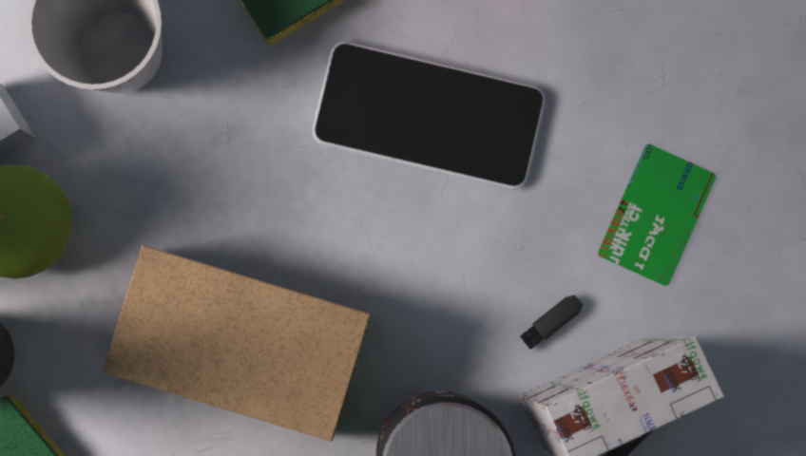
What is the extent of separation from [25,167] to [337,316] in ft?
0.756

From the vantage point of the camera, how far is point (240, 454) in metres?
1.127

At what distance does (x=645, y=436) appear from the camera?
3.685ft

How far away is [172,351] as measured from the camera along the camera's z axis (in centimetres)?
106.1

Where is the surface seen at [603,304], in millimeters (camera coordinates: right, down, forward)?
(138, 53, 1138)

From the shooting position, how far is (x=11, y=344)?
3.688ft

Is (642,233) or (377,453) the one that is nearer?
(377,453)

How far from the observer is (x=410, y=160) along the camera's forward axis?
1.134 metres

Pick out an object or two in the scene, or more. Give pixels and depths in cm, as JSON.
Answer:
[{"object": "card", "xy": [657, 215], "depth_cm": 114.2}, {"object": "phone", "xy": [429, 115], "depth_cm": 113.6}]

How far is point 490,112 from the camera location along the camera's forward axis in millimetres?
1137

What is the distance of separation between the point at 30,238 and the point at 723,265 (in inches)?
18.45

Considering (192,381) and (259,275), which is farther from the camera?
(259,275)

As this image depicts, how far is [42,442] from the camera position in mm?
1099

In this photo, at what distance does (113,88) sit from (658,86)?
0.374m

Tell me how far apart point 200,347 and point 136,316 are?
0.045 m

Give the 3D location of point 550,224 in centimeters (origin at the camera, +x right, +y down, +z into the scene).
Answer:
(10.2, -0.2, 114.1)

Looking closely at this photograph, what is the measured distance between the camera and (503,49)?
1.148 metres
